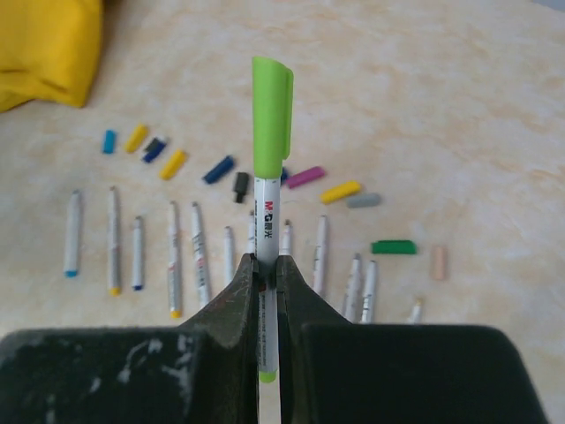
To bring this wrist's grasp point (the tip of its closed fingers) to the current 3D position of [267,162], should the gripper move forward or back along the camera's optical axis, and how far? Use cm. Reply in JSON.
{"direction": "back", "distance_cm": 2.2}

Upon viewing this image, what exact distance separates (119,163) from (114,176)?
0.017 meters

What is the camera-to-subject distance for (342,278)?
0.341m

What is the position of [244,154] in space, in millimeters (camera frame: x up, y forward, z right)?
(71, 405, -45)

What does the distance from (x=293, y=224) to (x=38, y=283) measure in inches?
12.76

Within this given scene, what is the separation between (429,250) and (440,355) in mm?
324

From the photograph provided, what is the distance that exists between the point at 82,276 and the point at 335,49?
1.337 ft

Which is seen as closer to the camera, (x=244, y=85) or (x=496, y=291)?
(x=496, y=291)

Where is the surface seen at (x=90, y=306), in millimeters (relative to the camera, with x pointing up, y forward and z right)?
(-105, 395, -221)

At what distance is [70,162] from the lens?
0.463m

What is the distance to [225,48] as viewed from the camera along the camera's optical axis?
0.458 metres

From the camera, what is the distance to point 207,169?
0.411 meters

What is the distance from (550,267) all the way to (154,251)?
0.395 m

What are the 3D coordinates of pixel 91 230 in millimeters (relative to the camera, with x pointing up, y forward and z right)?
(-20, 424, -236)

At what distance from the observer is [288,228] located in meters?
0.364

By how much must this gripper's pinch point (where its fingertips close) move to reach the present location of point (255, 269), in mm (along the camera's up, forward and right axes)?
(0, -23, -6)

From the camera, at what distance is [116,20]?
1.712 feet

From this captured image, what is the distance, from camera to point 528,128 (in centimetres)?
34.2

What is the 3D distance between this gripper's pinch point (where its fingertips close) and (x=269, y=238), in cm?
1.8

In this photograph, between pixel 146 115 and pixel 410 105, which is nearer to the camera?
pixel 410 105

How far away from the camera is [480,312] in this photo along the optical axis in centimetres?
30.6

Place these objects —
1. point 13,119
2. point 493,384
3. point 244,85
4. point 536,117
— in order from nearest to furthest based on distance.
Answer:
point 493,384, point 536,117, point 244,85, point 13,119

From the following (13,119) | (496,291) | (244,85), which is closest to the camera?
(496,291)

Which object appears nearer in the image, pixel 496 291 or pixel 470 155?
pixel 496 291

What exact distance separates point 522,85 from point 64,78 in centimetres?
54.9

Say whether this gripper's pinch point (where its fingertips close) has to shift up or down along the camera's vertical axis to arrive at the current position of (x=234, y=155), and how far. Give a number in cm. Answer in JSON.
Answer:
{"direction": "up", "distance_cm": 8.9}

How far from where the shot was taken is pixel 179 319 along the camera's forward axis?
0.366 meters
